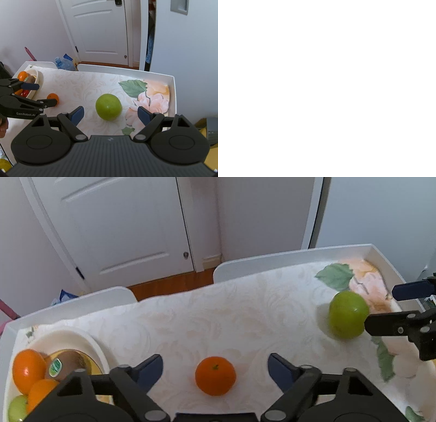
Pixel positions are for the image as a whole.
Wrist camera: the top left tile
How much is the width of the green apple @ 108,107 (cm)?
5.3
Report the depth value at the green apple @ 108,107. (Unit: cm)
18.2
